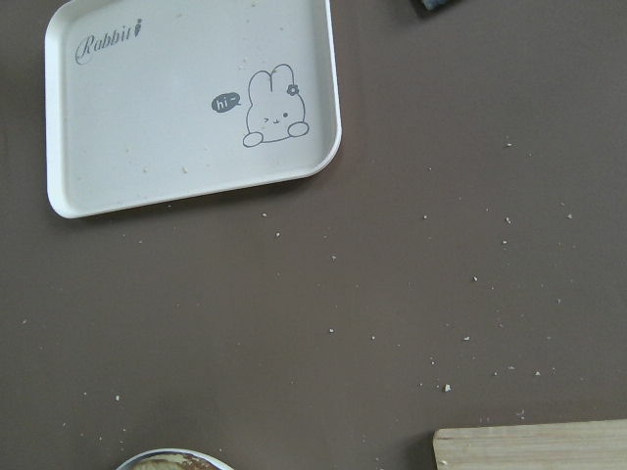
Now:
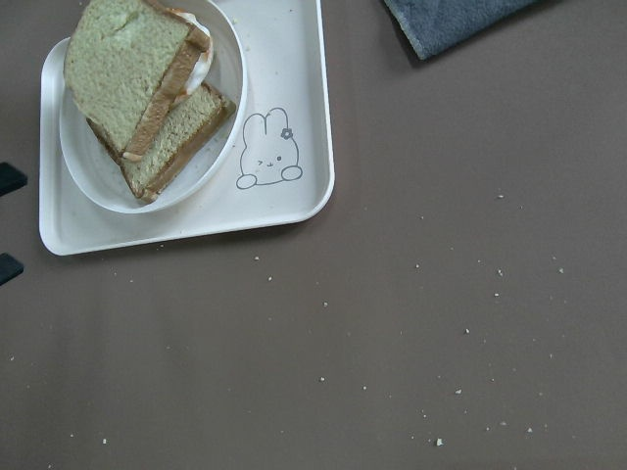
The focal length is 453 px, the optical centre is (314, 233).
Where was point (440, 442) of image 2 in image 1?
[448, 387]
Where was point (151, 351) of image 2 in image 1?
[161, 310]
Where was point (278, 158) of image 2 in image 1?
[284, 114]
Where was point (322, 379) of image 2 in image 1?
[331, 331]
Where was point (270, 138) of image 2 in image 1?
[276, 95]
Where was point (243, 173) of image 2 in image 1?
[249, 131]
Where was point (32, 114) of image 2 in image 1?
[37, 80]
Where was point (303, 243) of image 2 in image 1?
[310, 198]
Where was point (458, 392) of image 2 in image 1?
[467, 338]
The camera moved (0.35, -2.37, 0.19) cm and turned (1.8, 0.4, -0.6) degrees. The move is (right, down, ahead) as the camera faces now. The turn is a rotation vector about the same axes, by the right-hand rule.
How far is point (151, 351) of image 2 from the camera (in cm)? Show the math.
Match in image 1: (161, 310)
Lens distortion: small
Without the rotation = (161, 310) rotated by (-1.8, -0.4, 0.6) degrees = (156, 323)
Shift in y = 323 − 351 = -28 px
Pixels from centre = 323 − 233 = 90 px
Depth = (focal length × move down − pixels from centre × move ahead) / shift = (453 × (-2.37) − 90 × 0.19) / (-28) = (-1073.61 − 17.1) / (-28) = -1090.71 / (-28) = 39.0 cm
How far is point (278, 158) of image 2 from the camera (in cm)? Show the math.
Match in image 1: (284, 114)
Lens distortion: small
Without the rotation = (284, 114) rotated by (-1.8, -0.4, 0.6) degrees = (282, 129)
Shift in y = 129 − 158 = -29 px
Pixels from centre = 129 − 233 = -104 px
Depth = (focal length × move down − pixels from centre × move ahead) / shift = (453 × (-2.37) − (-104) × 0.19) / (-29) = (-1073.61 − (-19.76)) / (-29) = -1053.85 / (-29) = 36.3 cm
